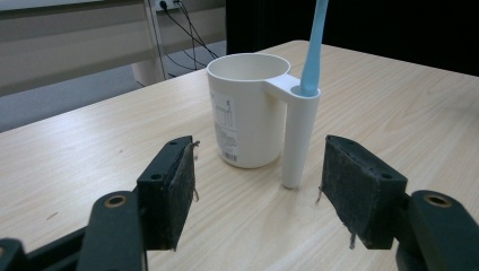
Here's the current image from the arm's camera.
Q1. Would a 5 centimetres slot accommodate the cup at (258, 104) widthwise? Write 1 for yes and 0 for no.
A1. 0

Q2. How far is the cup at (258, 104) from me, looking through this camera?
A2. About 20.6 centimetres.

